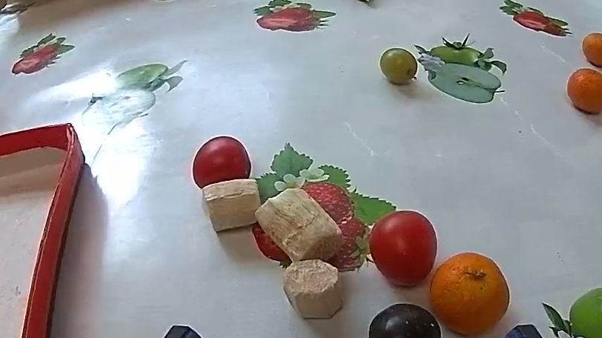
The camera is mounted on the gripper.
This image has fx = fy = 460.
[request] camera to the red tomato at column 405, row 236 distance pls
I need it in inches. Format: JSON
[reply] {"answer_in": 8}
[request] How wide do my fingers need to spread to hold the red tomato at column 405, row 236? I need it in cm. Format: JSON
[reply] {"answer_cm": 3}
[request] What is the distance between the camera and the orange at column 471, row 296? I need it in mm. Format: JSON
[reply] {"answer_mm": 180}
